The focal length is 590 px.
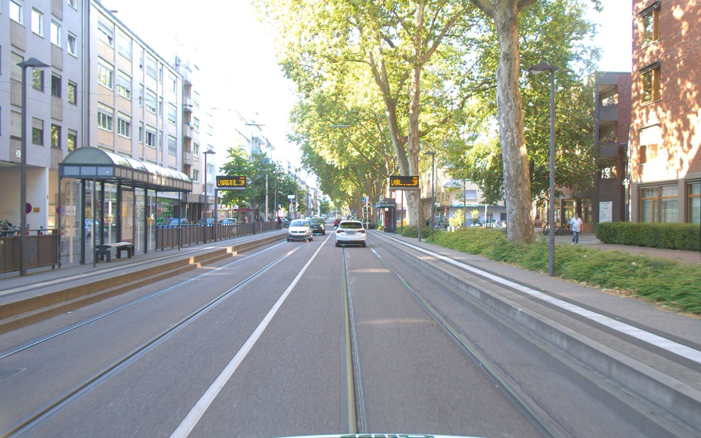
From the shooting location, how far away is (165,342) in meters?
7.33

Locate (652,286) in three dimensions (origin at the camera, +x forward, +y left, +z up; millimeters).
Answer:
(9260, -4649, -1059)

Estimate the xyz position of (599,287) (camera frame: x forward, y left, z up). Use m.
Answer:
(10.93, -4.51, -1.27)

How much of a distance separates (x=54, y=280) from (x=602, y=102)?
5233 centimetres

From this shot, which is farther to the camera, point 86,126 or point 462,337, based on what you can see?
point 86,126

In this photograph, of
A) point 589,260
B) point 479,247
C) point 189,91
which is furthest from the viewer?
point 189,91

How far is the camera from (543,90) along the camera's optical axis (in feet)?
143

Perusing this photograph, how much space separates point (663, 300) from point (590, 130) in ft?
164

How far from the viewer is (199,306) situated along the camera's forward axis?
10.6 metres

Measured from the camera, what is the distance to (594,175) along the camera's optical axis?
51.5 m

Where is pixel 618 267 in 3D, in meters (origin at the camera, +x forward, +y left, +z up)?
(10.80, -4.80, -0.91)

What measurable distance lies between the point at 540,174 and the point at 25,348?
4695 cm

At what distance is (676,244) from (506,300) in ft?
67.4

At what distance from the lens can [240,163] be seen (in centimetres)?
6853

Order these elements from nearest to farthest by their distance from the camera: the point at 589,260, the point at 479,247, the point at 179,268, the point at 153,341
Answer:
the point at 153,341 → the point at 589,260 → the point at 179,268 → the point at 479,247

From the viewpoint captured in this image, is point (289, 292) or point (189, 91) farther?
point (189, 91)

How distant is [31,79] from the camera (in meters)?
30.7

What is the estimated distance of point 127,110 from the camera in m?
44.1

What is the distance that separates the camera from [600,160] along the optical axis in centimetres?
4893

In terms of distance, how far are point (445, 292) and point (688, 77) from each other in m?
22.5

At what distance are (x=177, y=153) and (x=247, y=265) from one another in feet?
134

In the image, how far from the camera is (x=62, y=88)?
34.2 m

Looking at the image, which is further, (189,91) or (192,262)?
(189,91)
